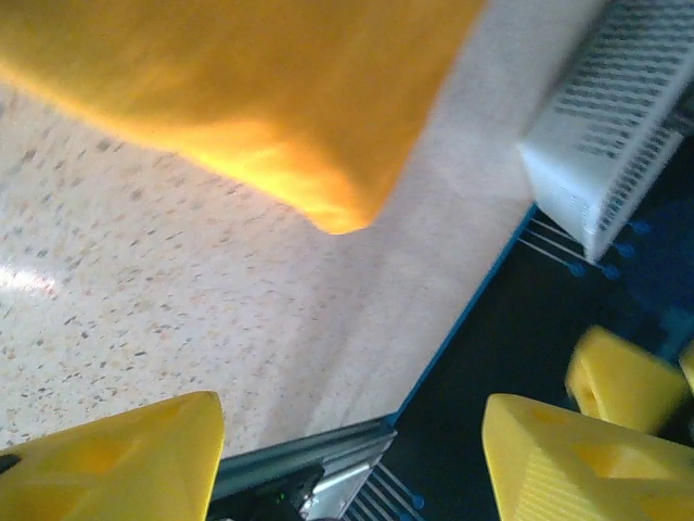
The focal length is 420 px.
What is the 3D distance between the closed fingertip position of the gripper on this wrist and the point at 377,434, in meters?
0.584

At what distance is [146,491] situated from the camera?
0.063m

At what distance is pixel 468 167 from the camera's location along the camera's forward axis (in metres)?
0.387

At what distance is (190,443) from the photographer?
78mm

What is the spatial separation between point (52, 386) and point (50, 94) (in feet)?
0.444

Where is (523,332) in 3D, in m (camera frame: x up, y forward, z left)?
(-0.110, 0.634, -0.266)

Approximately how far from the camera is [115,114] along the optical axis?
0.408 feet

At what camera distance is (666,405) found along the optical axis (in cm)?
20.6

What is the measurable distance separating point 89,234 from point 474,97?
286 millimetres

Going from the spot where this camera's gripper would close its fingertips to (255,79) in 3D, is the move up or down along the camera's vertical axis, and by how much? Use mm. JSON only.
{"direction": "up", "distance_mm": 93}

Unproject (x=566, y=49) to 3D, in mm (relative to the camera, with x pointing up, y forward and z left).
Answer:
(208, 413, -217)

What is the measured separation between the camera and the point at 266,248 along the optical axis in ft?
0.804

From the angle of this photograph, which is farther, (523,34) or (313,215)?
(523,34)

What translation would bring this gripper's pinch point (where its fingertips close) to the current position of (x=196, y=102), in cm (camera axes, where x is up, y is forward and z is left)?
(8.3, 3.8, 4.8)

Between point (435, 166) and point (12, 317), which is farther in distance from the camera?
point (435, 166)

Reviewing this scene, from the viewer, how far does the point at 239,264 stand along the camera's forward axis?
0.236 metres

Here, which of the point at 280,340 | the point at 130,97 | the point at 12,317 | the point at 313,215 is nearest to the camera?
the point at 130,97

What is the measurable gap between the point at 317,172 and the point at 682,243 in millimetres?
601

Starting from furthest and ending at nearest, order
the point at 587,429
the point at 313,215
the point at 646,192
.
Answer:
1. the point at 646,192
2. the point at 313,215
3. the point at 587,429

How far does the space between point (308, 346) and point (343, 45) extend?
23.9cm

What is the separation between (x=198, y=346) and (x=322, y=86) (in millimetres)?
165

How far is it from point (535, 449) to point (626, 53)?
455 millimetres

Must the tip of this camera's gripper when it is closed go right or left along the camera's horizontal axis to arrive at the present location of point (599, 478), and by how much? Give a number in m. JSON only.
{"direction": "right", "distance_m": 0.034}

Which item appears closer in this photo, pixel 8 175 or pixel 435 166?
pixel 8 175

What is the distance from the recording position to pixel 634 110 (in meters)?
0.366

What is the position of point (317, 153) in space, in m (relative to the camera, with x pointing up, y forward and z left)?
(0.043, 0.171, 0.012)

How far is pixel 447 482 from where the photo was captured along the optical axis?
637mm
